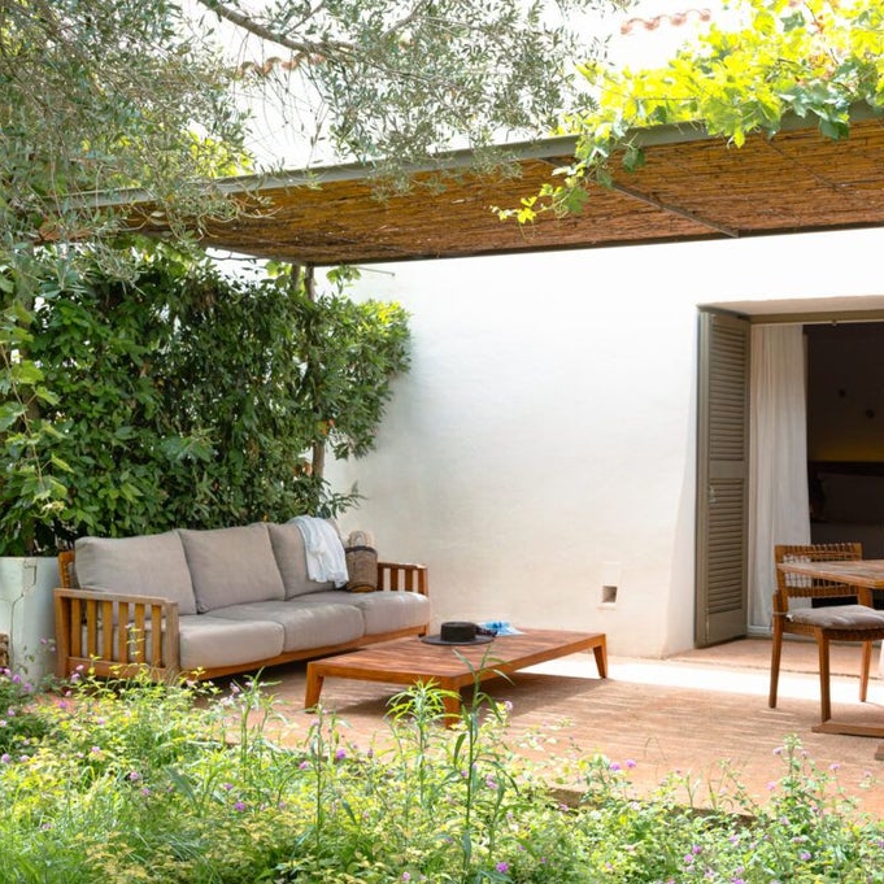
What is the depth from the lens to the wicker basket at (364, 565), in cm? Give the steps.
Edge pixels: (361, 530), (363, 592)
Actual size across the view ≈ 39.5 cm
Size in pixels = √((363 - 361)² + (592 - 530)²) = 62 px
Focal length ≈ 1320 px
Distance from the camera = focal length × actual size / size in pixels = 1320 × 39.5 / 62 = 841.0 cm
